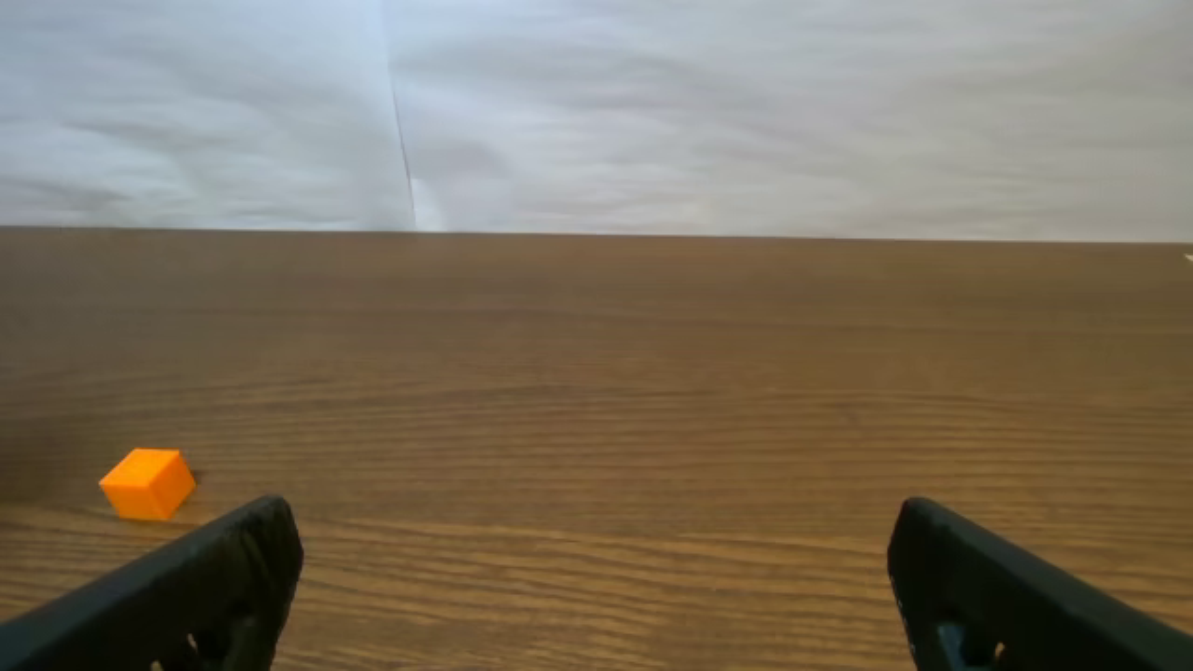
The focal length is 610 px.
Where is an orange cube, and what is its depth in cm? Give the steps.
Pixel: (146, 485)
Opposite edges: (125, 457), (174, 510)
Apparent size = √((174 - 125)² + (510 - 457)²) = 72 px
Real size ≈ 3.9 cm
Distance = focal length × real size / apparent size = 610 × 3.9 / 72 = 33.0 cm
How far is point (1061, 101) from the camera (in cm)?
53.9
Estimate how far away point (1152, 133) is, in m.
0.55
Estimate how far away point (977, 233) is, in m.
0.61
